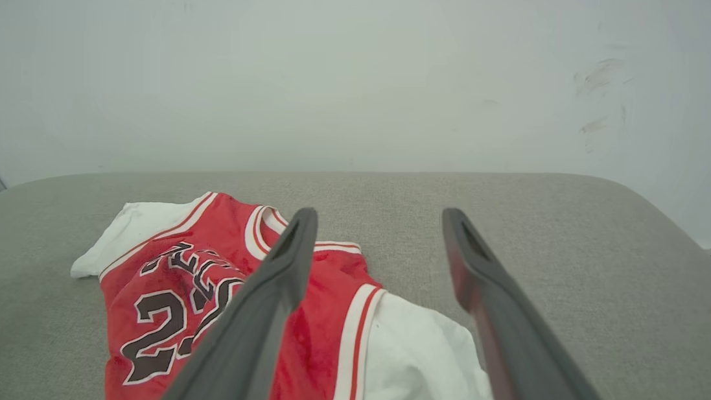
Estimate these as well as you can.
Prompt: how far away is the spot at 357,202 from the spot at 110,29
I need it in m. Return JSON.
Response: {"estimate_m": 0.604}

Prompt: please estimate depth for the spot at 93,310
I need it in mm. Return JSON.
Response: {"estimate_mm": 298}

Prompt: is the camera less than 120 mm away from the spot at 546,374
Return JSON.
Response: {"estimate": true}

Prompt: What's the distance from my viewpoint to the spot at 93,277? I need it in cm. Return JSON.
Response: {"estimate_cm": 33.4}

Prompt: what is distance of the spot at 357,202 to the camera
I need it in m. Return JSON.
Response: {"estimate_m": 0.417}

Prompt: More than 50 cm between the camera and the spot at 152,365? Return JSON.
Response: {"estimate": false}

